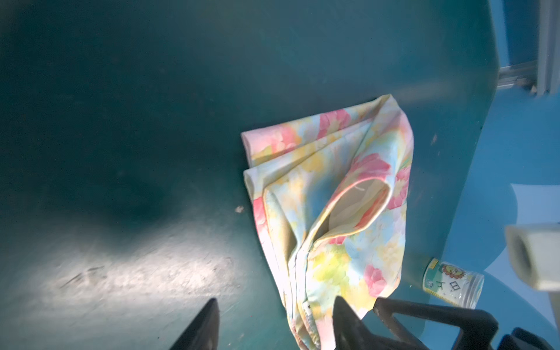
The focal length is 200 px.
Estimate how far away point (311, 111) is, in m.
0.172
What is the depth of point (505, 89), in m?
0.492
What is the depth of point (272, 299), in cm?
18.7
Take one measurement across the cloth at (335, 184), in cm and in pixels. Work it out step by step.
Physical size ≈ 20.8 cm
Edges: (317, 114), (368, 310)
Size in the image = √((368 − 317)² + (310 − 114)²) = 203 px
